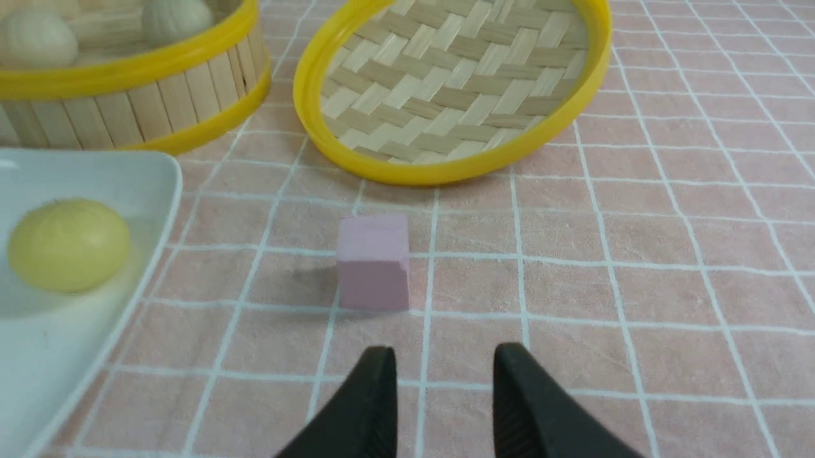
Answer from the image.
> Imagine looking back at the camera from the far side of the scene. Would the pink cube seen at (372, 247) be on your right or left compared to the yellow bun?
Left.
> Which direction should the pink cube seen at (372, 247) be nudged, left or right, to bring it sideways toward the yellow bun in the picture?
Left.
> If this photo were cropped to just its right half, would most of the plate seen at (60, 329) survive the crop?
No.
